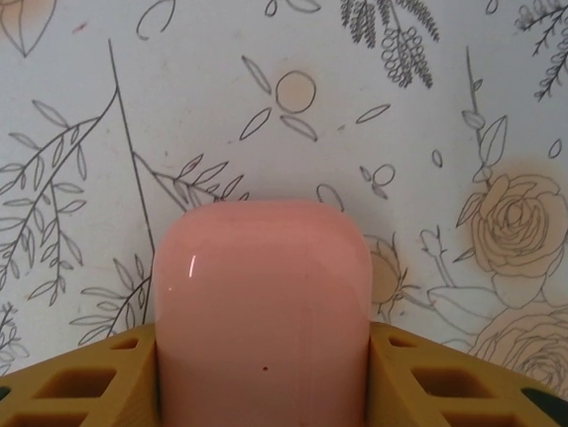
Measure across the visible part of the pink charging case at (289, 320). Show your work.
Physical size ≈ 4.3 cm
Opposite edges: (156, 320), (369, 320)
Size in pixels = 369 - 156 = 213 px
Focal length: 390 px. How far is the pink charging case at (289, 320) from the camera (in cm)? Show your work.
Distance from the camera = focal length · physical size / size in pixels = 390 · 4.3 / 213 = 7.9 cm
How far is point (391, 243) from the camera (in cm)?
9.6
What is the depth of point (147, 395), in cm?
7.5
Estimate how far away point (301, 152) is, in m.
0.090
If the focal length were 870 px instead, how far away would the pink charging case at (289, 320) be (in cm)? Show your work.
Distance from the camera = focal length · physical size / size in pixels = 870 · 4.3 / 213 = 17.6 cm
